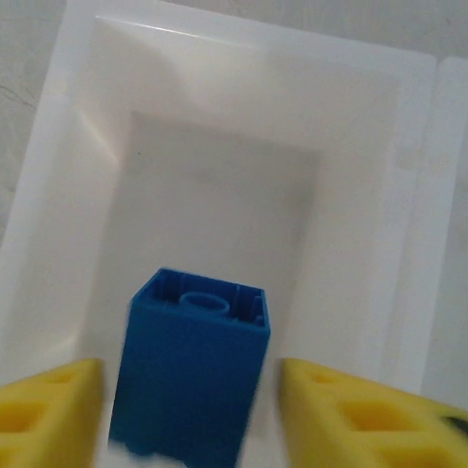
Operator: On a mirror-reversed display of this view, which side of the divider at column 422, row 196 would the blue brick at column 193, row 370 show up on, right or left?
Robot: Right.
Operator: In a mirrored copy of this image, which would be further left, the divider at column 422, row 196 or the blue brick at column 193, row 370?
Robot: The divider.
